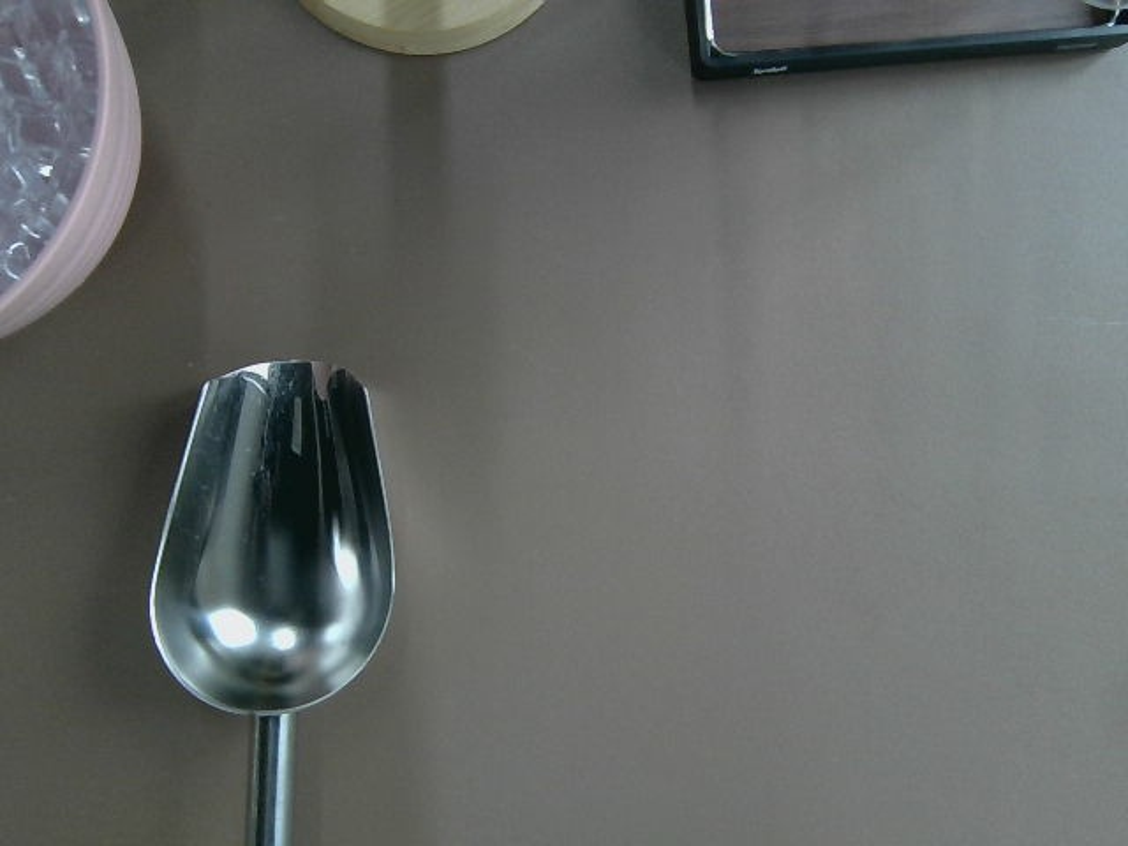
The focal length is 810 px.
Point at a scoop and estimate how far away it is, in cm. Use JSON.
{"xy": [272, 591], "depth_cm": 34.5}
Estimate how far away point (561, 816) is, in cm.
37.6
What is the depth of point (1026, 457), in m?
0.388
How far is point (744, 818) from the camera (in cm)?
38.1
